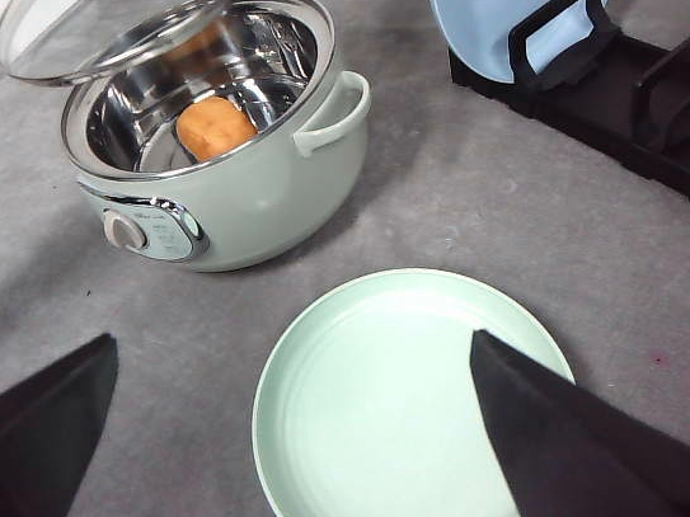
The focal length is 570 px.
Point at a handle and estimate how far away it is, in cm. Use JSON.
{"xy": [306, 139], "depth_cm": 40.2}
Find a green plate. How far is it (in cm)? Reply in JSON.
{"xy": [369, 431], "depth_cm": 37.0}
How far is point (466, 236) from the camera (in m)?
0.450
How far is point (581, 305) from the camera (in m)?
0.390
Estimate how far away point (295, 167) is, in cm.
41.6
